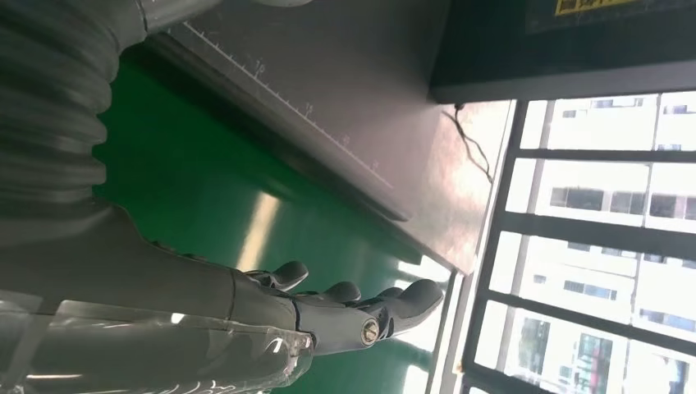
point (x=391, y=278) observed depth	20.8in
